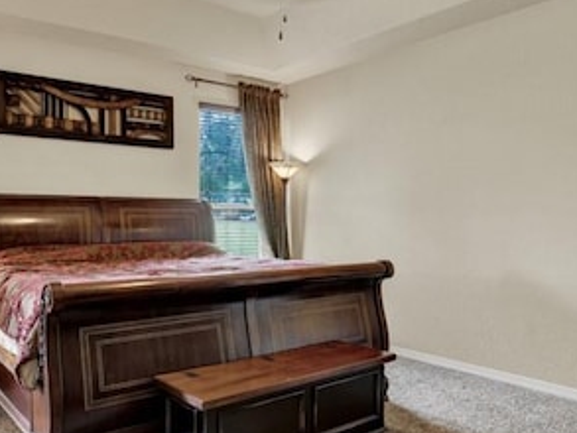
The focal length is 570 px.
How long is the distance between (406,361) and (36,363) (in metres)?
2.98

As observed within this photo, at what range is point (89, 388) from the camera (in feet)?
7.62

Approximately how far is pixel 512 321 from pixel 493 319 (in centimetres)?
15

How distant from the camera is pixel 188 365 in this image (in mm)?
2596

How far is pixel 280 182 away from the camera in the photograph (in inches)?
226

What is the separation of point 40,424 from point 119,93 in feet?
10.6

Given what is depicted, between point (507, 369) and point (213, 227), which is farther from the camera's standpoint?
point (213, 227)

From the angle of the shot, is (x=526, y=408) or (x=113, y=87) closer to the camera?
(x=526, y=408)

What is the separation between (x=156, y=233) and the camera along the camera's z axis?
4.94m

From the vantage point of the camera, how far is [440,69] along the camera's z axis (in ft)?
14.4

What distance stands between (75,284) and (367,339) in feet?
5.61

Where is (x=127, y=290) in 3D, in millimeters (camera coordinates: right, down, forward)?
(-652, 300, 2327)

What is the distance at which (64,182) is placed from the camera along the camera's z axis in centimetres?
465

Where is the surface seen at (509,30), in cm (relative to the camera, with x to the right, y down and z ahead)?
(153, -129, 390)

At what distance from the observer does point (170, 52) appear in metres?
4.96

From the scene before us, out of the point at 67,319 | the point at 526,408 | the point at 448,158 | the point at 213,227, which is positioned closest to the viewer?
the point at 67,319

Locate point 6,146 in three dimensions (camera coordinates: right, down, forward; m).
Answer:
(-2.14, -0.53, 4.41)

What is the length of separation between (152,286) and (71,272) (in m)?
1.06

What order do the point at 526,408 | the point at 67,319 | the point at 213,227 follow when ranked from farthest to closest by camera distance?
the point at 213,227
the point at 526,408
the point at 67,319

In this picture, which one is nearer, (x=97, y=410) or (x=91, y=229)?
(x=97, y=410)

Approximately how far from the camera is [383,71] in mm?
4870

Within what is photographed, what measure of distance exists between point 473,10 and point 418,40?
0.69 meters

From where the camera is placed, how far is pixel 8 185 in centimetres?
441
